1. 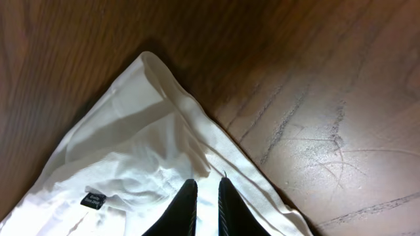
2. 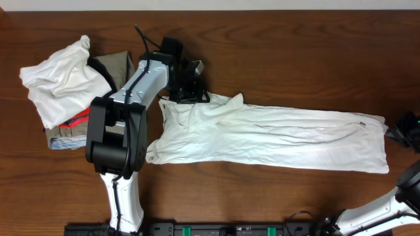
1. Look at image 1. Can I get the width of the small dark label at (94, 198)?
Width-wise, the small dark label at (94, 198) comes in at 15mm.
